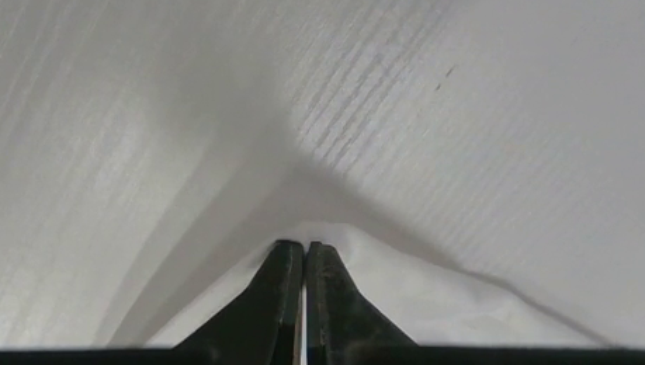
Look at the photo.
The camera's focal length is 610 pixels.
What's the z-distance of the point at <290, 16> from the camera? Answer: About 6in
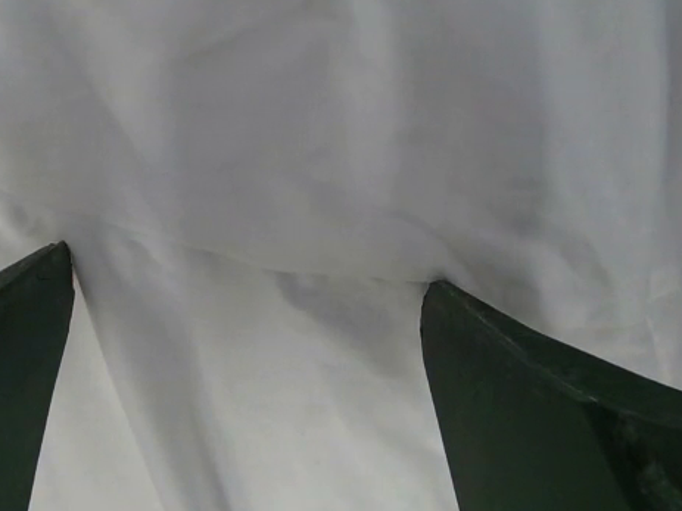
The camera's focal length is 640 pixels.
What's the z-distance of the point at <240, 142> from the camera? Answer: About 6in
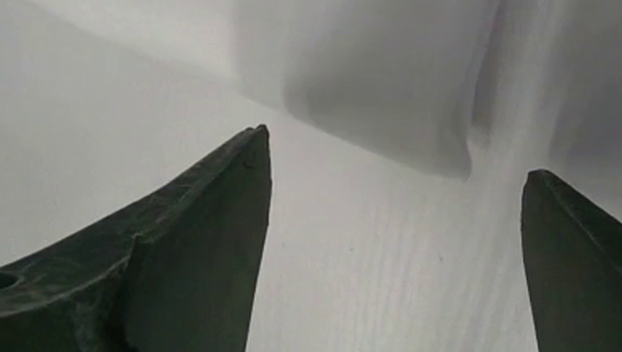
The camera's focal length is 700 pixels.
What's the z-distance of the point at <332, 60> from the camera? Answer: About 6in
